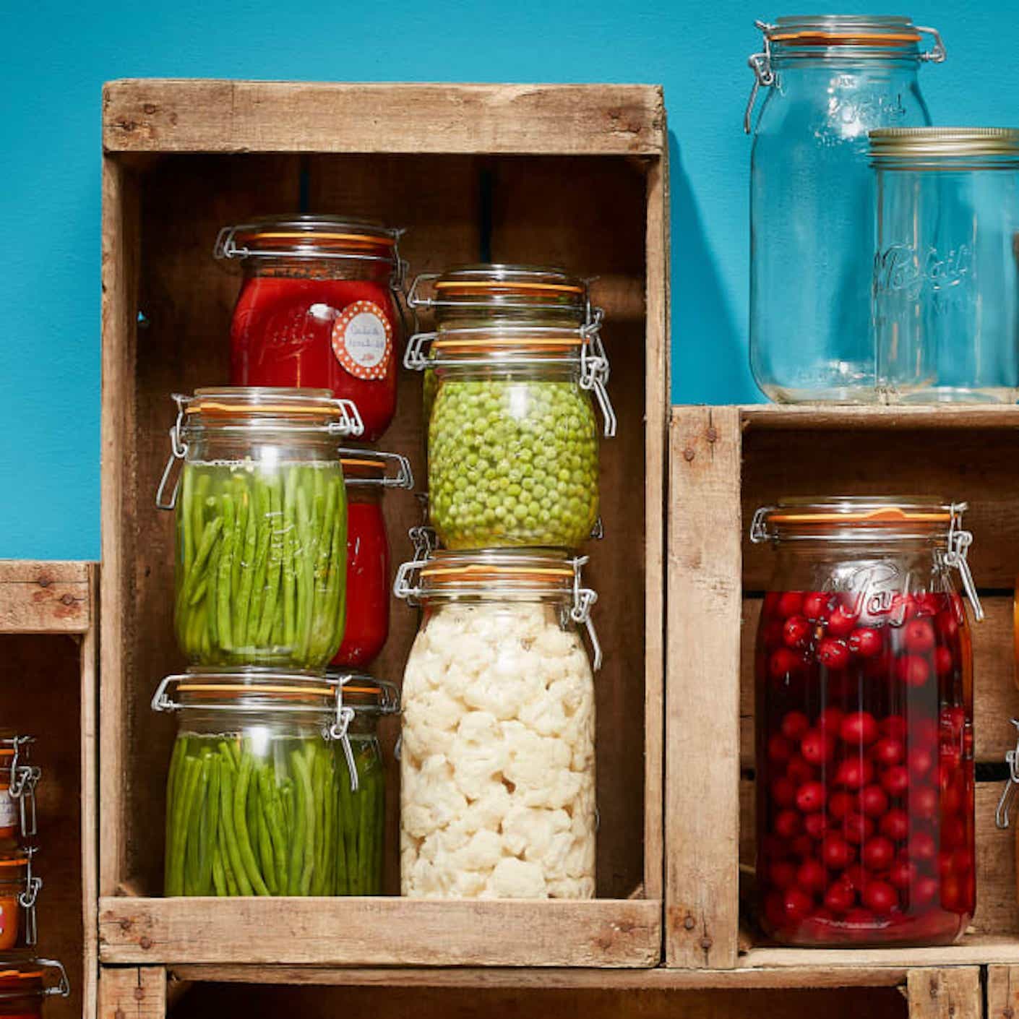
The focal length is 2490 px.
(1) Depth of the jar of red cherries at [864, 723] from the viewer? Measure in m. Round it.
Solution: 1.4m
(2) Camera-to-empty glass jar at [822, 195] range? Measure in m. Round it.
Solution: 1.5m
(3) camera to the jar of cauliflower at [497, 730] distance pls
Measure in m. Round it.
Solution: 1.4m
(4) Depth estimate for the wooden crate at [179, 343], please. Measure in m. Round it.
Solution: 1.6m
(5) Check whether the distance from the camera to point [665, 557] is below 0.6m.
Solution: No
(6) Compute the depth of point [11, 443] in camera coordinates. Measure in m. Round it.
Solution: 1.6m
(7) Checking: how far is point [413, 144] from my camera right now? Measure in m. Round it.
Solution: 1.4m
(8) How far into the scene is point [1007, 483], counting from the camera? Measure in m. Round it.
Solution: 1.6m
